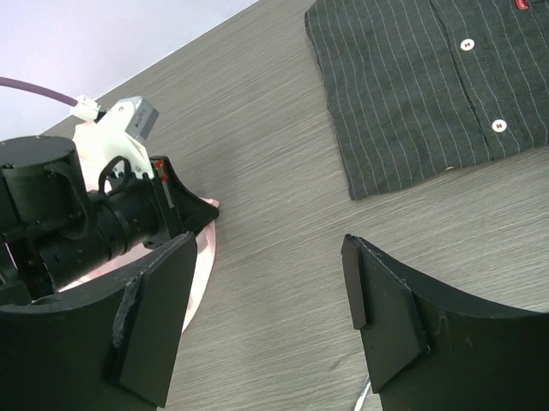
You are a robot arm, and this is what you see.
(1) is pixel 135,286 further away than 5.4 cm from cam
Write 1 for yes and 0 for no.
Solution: 1
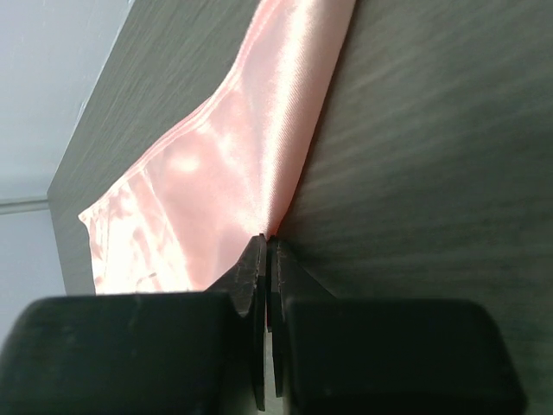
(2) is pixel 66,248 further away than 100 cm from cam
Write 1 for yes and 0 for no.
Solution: 0
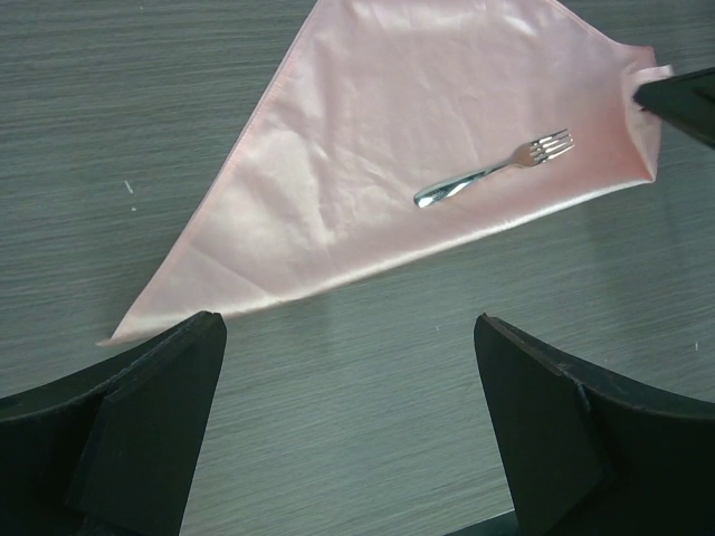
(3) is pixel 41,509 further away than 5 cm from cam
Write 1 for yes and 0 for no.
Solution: 1
